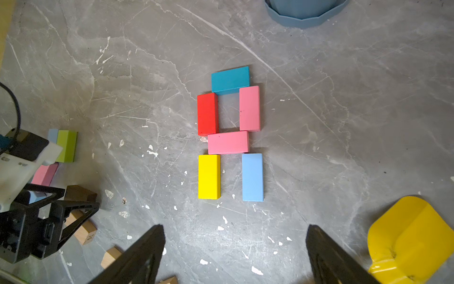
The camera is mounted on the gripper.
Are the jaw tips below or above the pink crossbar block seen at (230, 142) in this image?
below

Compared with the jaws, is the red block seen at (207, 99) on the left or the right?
left

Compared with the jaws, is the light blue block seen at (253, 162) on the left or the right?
right

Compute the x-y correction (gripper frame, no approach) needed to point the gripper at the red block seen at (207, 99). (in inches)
left by 1.6 inches and up by 1.3 inches

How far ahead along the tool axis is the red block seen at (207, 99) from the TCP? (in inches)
~7.4 inches

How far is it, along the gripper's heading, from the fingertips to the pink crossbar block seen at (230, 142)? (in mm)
~147 millimetres

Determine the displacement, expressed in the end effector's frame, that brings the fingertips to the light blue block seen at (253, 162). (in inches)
right by 1.1 inches, down by 1.3 inches and forward by 4.9 inches

